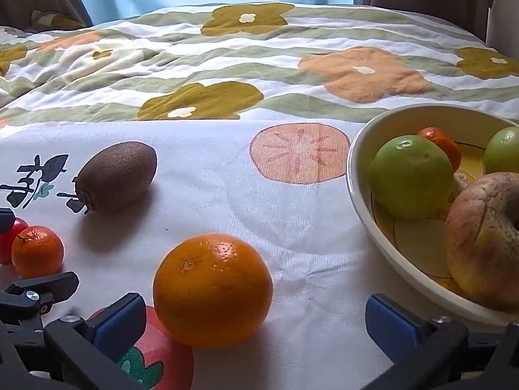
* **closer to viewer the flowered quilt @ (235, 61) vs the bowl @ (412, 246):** The bowl.
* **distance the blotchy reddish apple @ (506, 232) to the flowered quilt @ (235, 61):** 31 inches.
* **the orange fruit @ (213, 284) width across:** 2 inches.
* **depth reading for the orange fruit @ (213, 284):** 6 inches.
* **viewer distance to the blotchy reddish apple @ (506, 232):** 6 inches.
